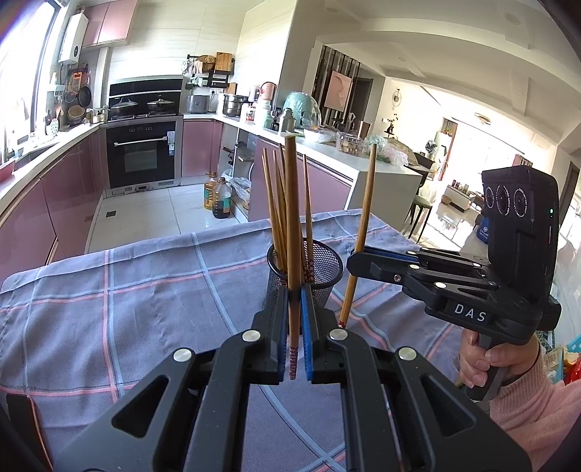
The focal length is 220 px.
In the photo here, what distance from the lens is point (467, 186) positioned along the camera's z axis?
3900 mm

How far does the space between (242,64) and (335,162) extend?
2246mm

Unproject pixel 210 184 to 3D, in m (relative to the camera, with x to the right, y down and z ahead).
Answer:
(-0.715, -0.436, 1.827)

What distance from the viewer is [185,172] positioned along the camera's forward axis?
220.0 cm

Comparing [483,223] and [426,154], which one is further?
[426,154]

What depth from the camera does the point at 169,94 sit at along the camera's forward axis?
1844 mm

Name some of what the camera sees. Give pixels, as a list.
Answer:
- black mesh holder (320, 265)

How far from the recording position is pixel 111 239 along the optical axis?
4.287 feet

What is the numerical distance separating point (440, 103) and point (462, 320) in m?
6.485

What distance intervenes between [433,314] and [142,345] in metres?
0.291

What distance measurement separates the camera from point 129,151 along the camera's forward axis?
1684mm

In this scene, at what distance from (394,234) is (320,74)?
3.602 meters

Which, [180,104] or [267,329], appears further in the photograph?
[180,104]

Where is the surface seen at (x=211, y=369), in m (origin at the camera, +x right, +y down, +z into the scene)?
(-0.029, 0.048, 0.065)

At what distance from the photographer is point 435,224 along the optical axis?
3434mm

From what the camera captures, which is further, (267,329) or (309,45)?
(309,45)

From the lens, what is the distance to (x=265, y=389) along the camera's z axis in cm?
20.0

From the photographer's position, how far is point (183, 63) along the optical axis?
5.996ft
